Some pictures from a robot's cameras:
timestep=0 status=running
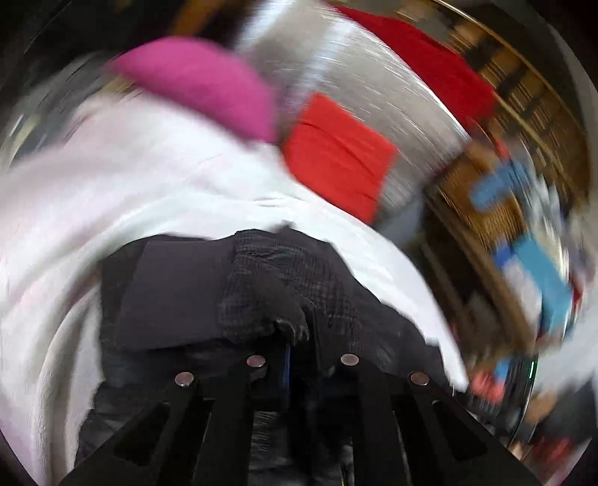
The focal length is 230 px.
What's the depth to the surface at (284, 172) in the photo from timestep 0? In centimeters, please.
55.6 cm
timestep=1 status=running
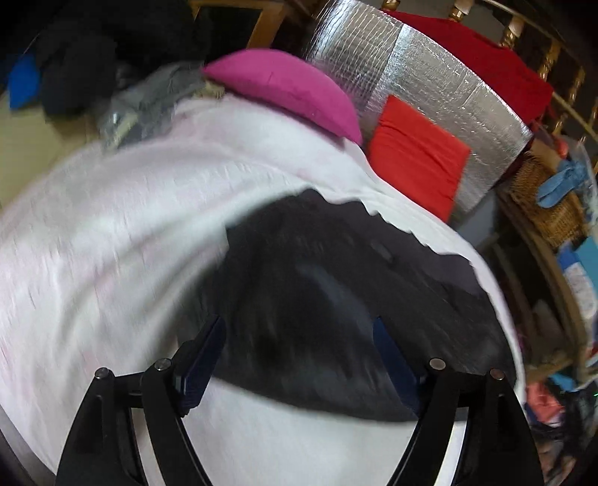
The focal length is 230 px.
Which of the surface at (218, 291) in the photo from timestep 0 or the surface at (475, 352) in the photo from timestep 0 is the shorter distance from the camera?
The surface at (218, 291) in the photo from timestep 0
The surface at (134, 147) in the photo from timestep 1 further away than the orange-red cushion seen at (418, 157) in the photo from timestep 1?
No
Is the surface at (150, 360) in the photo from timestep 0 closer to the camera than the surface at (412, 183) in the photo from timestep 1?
Yes
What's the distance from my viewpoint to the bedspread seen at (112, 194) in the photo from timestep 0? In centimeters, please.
23.0 cm
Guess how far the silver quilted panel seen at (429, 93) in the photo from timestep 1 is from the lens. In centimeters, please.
60.7 cm
